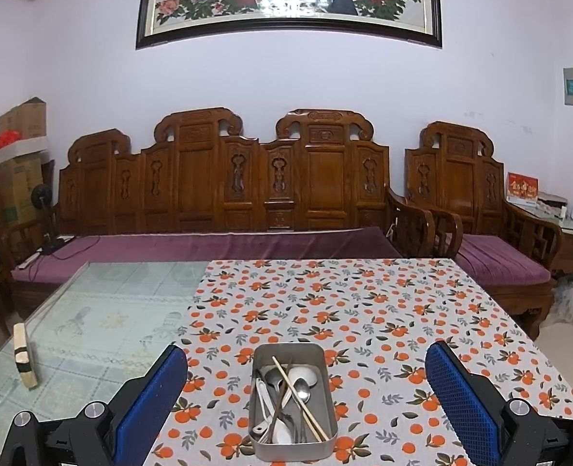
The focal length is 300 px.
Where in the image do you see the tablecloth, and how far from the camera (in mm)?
[404,321], 634 mm

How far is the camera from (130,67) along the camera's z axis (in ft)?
4.749

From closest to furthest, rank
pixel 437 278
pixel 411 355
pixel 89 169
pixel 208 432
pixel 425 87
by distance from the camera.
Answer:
pixel 208 432 → pixel 411 355 → pixel 437 278 → pixel 425 87 → pixel 89 169

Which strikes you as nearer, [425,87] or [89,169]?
[425,87]

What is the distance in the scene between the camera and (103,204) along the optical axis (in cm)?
159.3

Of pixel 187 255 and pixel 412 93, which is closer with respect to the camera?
pixel 187 255

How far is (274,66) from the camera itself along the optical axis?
1459 mm

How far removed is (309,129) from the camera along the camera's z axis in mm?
1533

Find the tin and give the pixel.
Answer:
(292, 437)

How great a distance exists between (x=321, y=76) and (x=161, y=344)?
1.488m

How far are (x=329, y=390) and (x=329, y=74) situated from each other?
1.545m

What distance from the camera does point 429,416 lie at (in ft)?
1.235

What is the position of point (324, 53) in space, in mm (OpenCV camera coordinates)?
(188, -1001, 1426)

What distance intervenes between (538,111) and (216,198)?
87.74 inches

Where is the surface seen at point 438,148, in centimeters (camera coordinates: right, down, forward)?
(86.4, -50.7, 151.6)

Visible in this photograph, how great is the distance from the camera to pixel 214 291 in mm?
780

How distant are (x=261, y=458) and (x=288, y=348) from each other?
0.213 meters

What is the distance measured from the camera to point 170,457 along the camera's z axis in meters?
0.319

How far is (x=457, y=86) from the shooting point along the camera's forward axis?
4.674 ft
